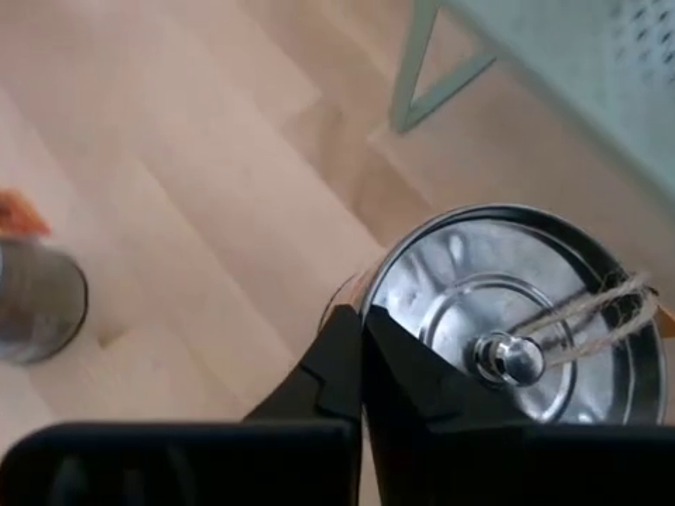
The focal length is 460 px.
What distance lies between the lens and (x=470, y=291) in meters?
0.12

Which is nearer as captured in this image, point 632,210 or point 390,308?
point 390,308

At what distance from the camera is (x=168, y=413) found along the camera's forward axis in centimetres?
28.7

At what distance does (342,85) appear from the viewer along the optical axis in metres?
0.36

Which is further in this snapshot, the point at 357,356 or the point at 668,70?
the point at 668,70

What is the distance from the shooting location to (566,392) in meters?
0.12

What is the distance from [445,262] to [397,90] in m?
0.21

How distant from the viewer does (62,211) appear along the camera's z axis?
31.6 centimetres

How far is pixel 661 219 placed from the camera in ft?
1.12

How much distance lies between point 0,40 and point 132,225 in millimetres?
196

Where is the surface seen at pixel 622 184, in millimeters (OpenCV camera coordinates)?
(214, -51, 349)

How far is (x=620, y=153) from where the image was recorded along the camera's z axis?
0.670 feet

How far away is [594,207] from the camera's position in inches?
13.48

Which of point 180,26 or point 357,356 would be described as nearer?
point 357,356

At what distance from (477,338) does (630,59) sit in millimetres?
179

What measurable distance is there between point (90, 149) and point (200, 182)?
86 millimetres

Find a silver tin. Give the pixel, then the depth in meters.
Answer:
(506, 323), 0.122 meters

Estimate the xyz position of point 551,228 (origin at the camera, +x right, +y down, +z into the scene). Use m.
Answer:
(0.060, -0.007, 0.131)
